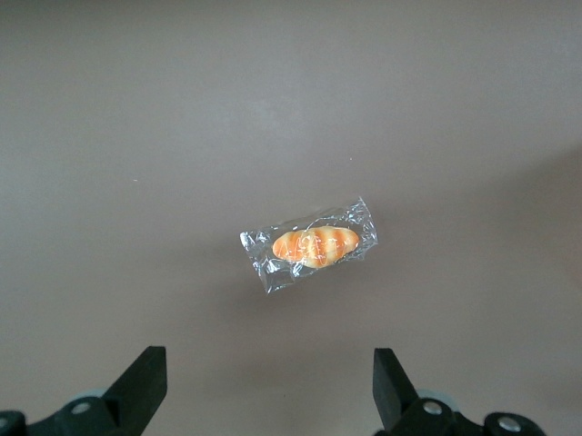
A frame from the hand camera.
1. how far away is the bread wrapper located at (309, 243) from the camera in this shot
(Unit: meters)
0.533 meters
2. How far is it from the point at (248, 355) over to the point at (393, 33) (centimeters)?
56.1 centimeters
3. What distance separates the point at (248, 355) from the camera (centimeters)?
59.8 centimeters
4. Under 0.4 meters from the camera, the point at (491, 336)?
no
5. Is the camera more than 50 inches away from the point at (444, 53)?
no
